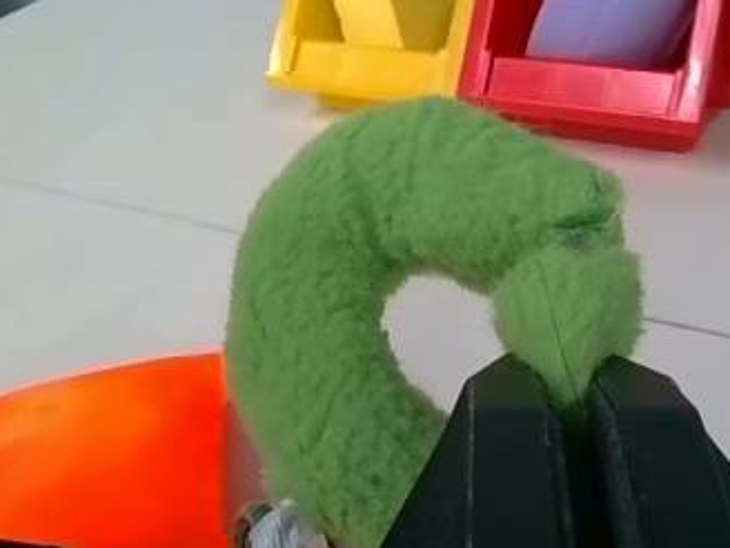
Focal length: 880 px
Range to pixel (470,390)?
~3.4 inches
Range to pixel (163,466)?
~11.0 inches
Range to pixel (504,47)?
~17.5 inches
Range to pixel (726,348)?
~11.4 inches
